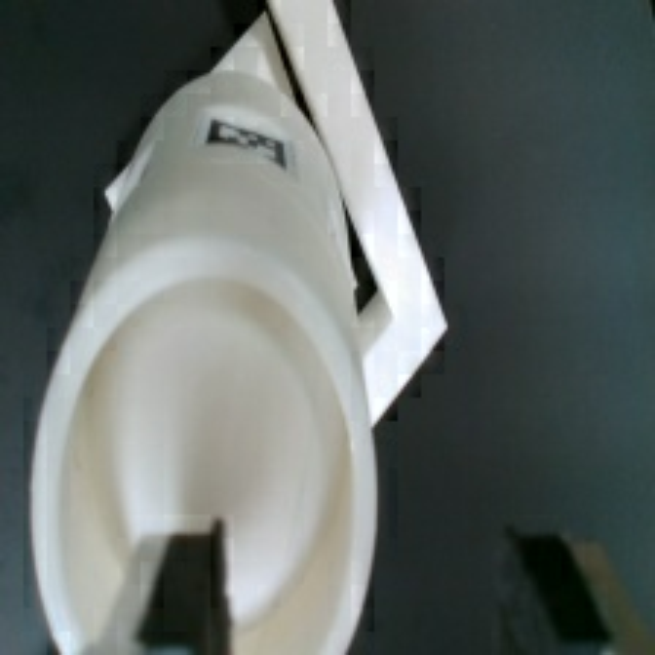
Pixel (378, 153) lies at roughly 204 mm from the camera.
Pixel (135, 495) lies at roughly 91 mm from the camera.
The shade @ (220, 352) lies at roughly 89 mm from the camera.
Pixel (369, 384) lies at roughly 221 mm from the camera.
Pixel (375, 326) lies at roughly 223 mm from the camera.
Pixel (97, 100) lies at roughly 210 mm from the camera.
